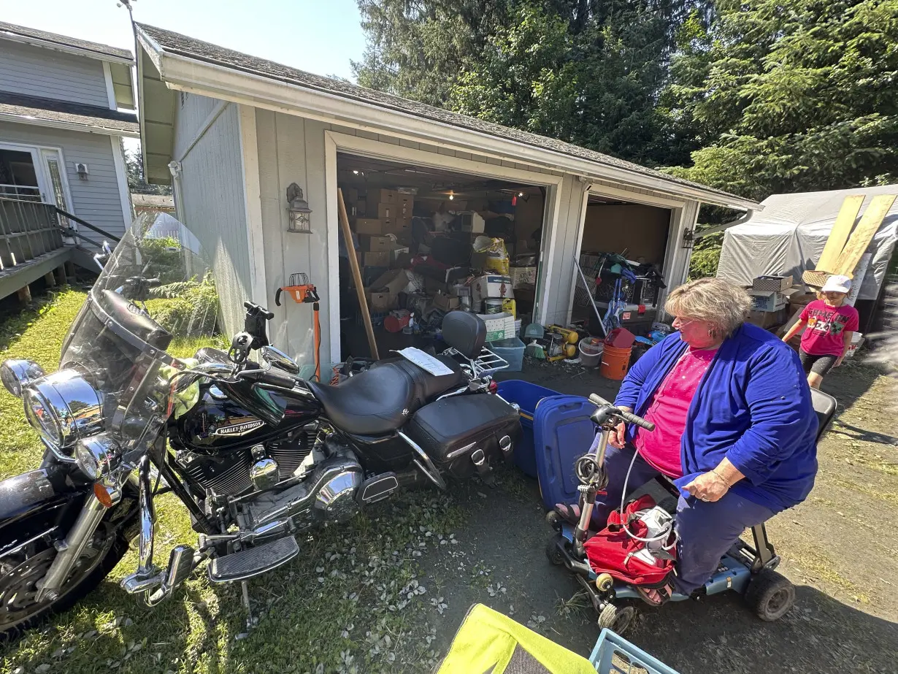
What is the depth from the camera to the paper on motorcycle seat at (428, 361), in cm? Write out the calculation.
Opposite edges: (395, 351), (454, 372)
True span across the view ≈ 38.9 cm
Span in pixels = √((454 − 395)² + (372 − 351)²) = 63 px
Focal length ≈ 410 px
Depth = focal length × true span ÷ span in pixels = 410 × 38.9 ÷ 63 = 253.2 cm
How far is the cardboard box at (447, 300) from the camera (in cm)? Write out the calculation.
Opposite edges: (432, 302), (459, 302)
True span across the view ≈ 38.3 cm
Span in pixels = 459 − 432 = 27 px
Depth = focal length × true span ÷ span in pixels = 410 × 38.3 ÷ 27 = 581.6 cm
